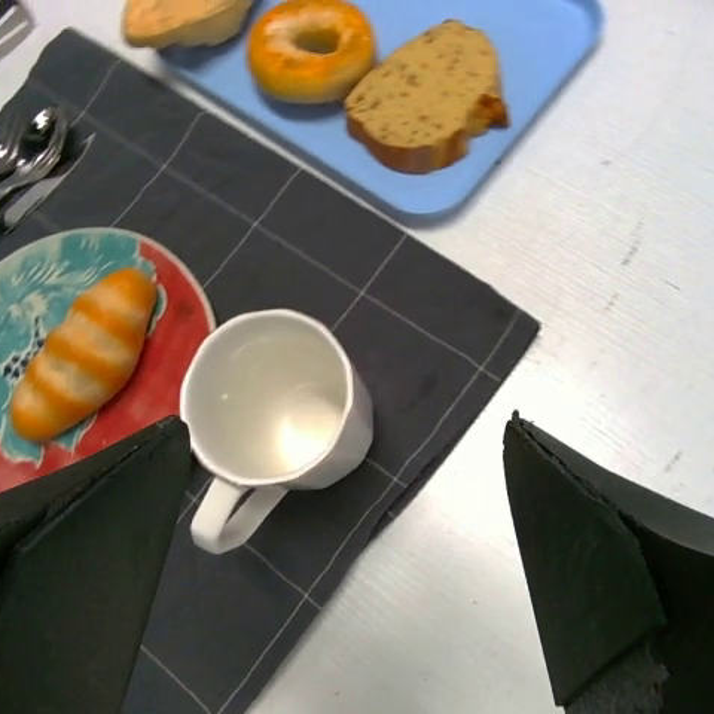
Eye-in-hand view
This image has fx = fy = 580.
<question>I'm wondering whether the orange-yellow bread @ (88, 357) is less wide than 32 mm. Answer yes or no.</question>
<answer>no</answer>
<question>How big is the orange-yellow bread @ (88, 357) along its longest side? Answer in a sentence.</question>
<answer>That's around 130 mm.</answer>
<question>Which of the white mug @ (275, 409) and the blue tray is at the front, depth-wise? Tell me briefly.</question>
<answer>Going with the white mug.</answer>
